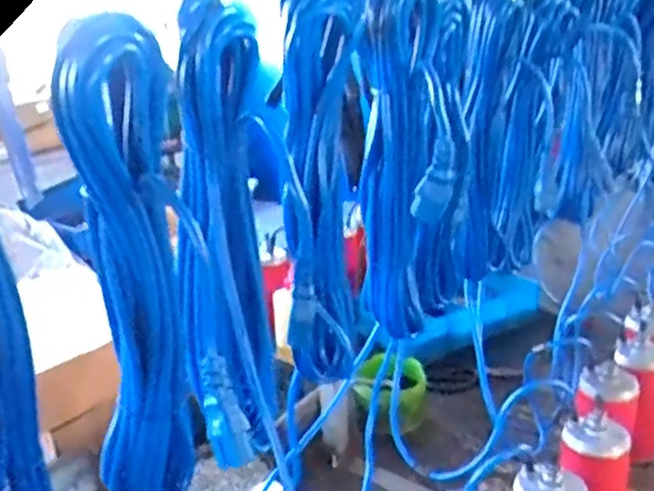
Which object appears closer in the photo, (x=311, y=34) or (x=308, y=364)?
(x=311, y=34)

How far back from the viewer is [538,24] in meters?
0.77

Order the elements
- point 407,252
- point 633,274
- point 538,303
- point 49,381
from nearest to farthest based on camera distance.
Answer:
point 407,252
point 49,381
point 633,274
point 538,303

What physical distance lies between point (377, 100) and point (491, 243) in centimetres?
31.1

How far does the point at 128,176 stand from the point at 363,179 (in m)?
0.30

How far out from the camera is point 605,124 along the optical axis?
113.7cm

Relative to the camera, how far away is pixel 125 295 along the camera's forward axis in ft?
1.45

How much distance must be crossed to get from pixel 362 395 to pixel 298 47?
2.198 feet

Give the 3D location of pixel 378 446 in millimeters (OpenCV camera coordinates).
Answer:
(78, 300, 1034)

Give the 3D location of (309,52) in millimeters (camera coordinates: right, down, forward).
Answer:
(-14, -147, 530)

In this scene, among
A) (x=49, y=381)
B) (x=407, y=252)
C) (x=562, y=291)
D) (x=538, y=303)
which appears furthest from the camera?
(x=562, y=291)

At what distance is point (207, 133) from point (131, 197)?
0.253 ft

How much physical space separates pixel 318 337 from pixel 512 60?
0.37 meters

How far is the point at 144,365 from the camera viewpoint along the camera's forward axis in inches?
18.35

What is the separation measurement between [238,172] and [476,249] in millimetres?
439

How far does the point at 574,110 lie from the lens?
0.89 meters

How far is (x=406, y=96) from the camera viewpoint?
608 mm

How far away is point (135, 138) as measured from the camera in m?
0.40

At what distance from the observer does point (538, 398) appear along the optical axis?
1.04 meters

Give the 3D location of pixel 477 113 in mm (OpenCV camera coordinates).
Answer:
(163, -143, 758)

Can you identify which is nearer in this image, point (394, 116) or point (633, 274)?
point (394, 116)

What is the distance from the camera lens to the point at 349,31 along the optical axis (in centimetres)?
52.9

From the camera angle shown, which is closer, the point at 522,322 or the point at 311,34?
the point at 311,34
